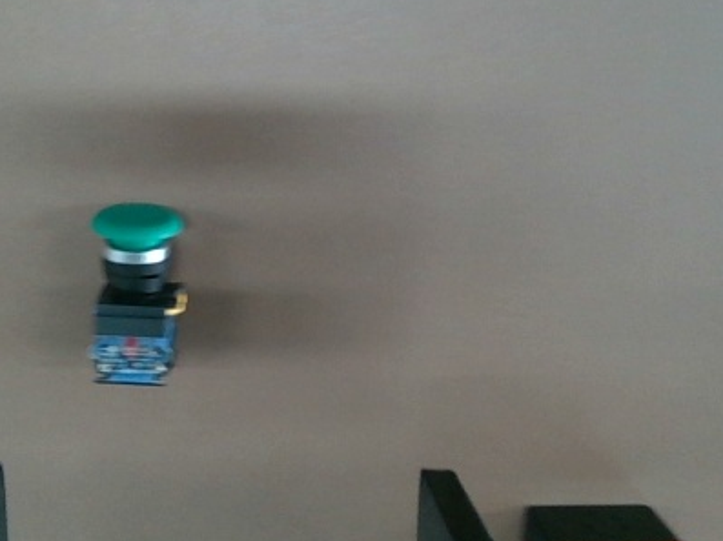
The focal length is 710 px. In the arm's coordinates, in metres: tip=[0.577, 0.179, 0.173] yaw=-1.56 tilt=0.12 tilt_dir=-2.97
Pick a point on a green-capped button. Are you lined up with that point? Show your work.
Green-capped button: at (128, 226)
Spot straight below the gripper: (231, 269)
Offset right in the image: about -0.044 m
Offset up in the image: about 0.027 m
Image right, in the arm's axes = (cos(yaw), sin(yaw)) = (cos(-1.56), sin(-1.56)) = (0.011, -1.000)
Image up, in the arm's axes = (-sin(yaw), cos(yaw)) = (1.000, 0.011)
Move = offset right * image right + offset up * image up = -0.044 * (0.011, -1.000) + 0.027 * (1.000, 0.011) = (0.027, 0.044) m
Goal = tip + move = (0.577, 0.179) + (0.027, 0.044) = (0.604, 0.223) m
Distance to move = sqrt(0.027^2 + 0.044^2) = 0.052 m
Lined up (within 0.02 m)? 0.052 >= 0.02, so no
